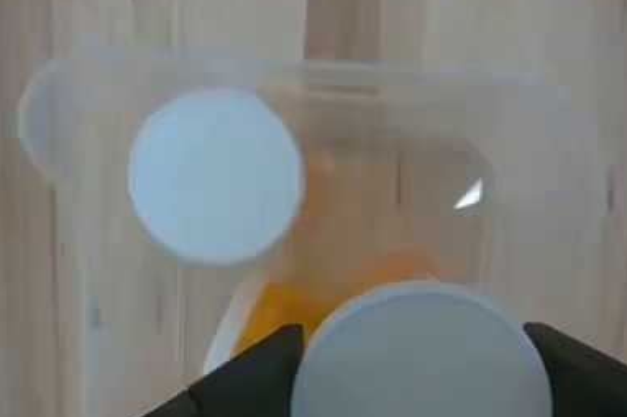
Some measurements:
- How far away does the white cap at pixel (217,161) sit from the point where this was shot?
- 137 mm
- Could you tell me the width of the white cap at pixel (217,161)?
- 46 mm
